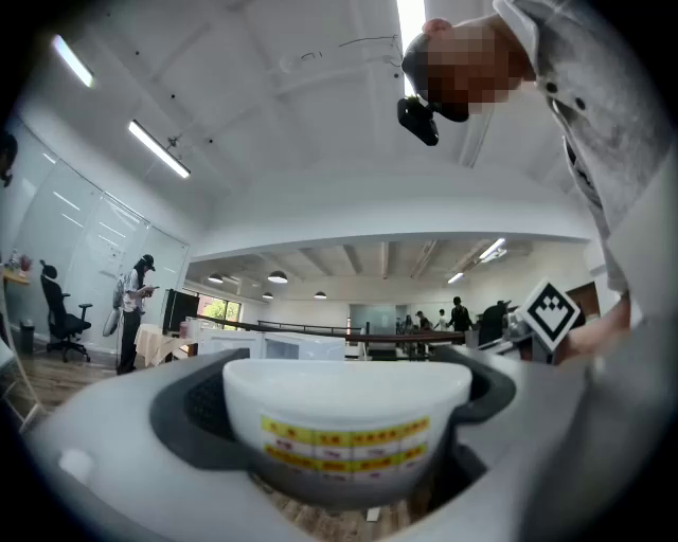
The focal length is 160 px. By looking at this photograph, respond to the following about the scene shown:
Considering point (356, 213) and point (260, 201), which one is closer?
point (356, 213)

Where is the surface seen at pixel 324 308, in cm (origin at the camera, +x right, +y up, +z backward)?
(-78.0, -154.9, -646.9)

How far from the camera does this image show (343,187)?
226.4 cm

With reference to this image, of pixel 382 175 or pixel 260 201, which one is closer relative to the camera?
pixel 382 175

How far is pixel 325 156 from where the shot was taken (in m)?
2.50

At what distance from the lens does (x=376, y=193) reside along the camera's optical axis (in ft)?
6.87

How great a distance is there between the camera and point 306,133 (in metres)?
2.08

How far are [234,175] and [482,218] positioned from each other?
4.35m

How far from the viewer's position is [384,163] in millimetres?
2274

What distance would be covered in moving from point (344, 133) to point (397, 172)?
1052 mm

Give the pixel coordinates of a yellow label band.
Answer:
(345, 431)

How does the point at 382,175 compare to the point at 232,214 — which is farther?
the point at 232,214

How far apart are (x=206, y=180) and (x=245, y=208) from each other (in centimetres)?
122.7

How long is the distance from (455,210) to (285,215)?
7.973 feet

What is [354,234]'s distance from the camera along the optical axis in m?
1.95

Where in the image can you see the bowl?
(345, 408)

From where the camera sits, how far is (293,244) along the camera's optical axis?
2178 mm

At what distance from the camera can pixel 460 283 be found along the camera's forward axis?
18.421ft

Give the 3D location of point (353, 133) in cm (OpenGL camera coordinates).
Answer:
(15.3, 218.6, -207.4)
